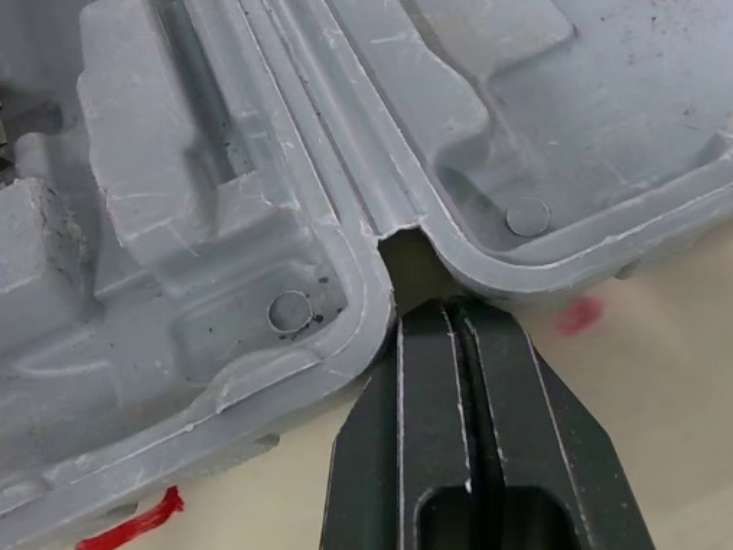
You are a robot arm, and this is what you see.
(1) Report the depth value at the point at (270, 207). I need it in centimetres. Tell me briefly.
Solution: Roughly 10.8 centimetres from the viewpoint.
(2) Range to the point at (676, 430)? I need it in centimetres. Tell me briefly.
Solution: 9.9 centimetres, roughly.
(3) Can you tell how far the point at (238, 103) is from the camera? I need it in centimetres. Answer in a sentence.
Solution: Its depth is about 11.4 centimetres.
(4) farther from camera: the point at (97, 462) than the point at (663, 322)? Return a boolean.
Solution: False
(5) Depth reading at the point at (133, 106)? I need it in centimetres. Answer in a sentence.
Solution: I'd say 11.8 centimetres.
